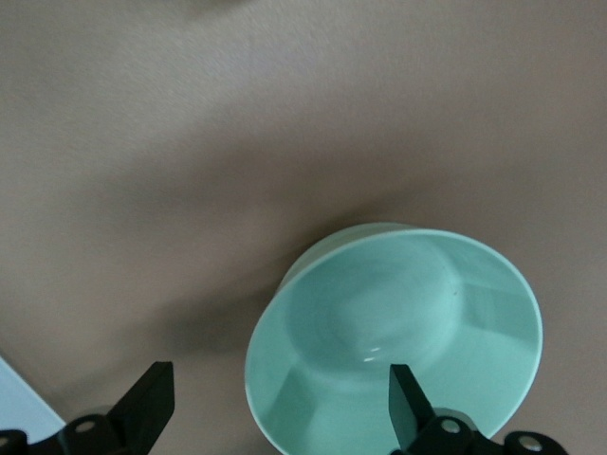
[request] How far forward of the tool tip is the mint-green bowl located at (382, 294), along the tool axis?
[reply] 0.025 m
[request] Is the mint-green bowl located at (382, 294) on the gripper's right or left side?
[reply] right
